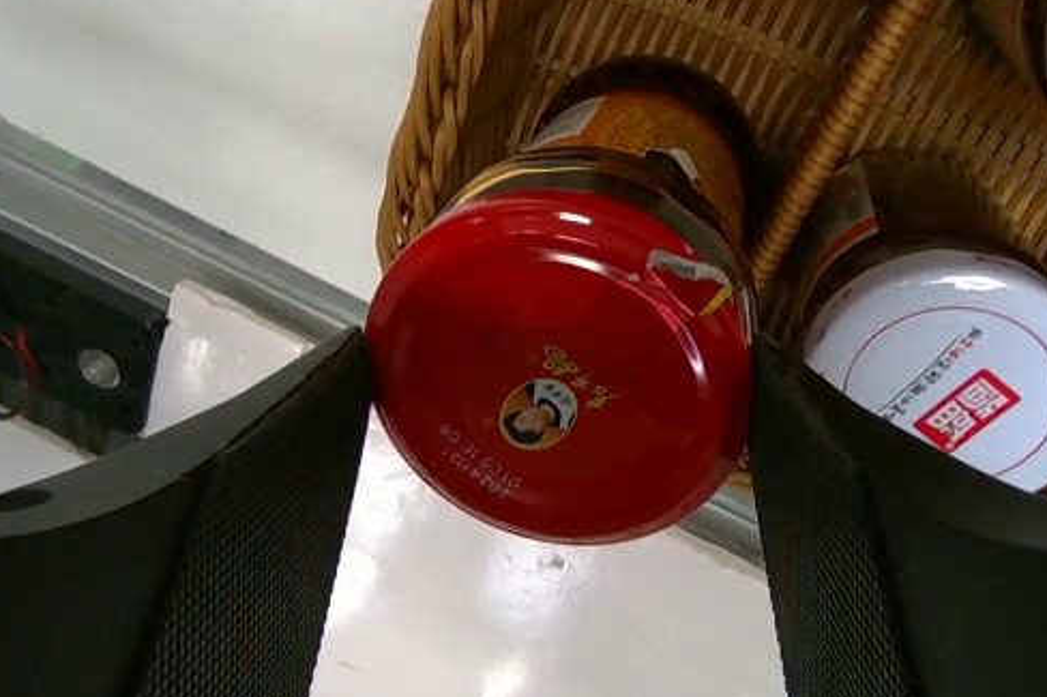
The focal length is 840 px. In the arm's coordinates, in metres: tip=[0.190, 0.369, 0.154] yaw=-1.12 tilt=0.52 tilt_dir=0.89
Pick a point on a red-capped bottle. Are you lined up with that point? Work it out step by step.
Red-capped bottle: at (558, 365)
Spot straight below the gripper: (559, 352)
Gap right in the picture ≈ 0.004 m
Gap up in the picture ≈ 0.007 m
Picture right, in the arm's axes = (cos(yaw), sin(yaw)) = (cos(-1.12), sin(-1.12)) = (0.436, -0.900)
Picture up, in the arm's axes = (-sin(yaw), cos(yaw)) = (0.900, 0.436)
Move = gap right × picture right + gap up × picture up = 0.004 × (0.436, -0.900) + 0.007 × (0.900, 0.436) = (0.008, -0.001) m
Target = tip + move = (0.190, 0.369) + (0.008, -0.001) = (0.198, 0.368) m
Distance to move = √(0.008² + (-0.001)²) = 0.008 m
Lined up (within 0.02 m)? 0.008 < 0.02, so yes
